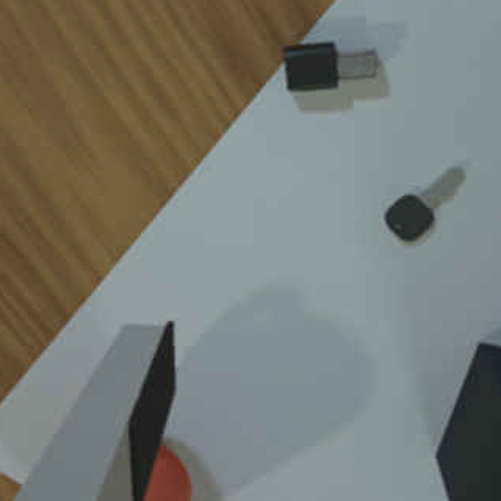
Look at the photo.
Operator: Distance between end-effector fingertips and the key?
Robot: Around 0.176 m.
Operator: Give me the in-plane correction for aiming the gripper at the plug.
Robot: 0.005 m to the left, then 0.030 m up.
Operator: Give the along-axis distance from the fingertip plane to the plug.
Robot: Around 0.156 m.
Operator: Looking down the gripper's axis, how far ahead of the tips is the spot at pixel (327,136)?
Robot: Around 0.170 m.
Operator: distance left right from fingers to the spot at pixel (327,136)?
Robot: 0.004 m to the left.
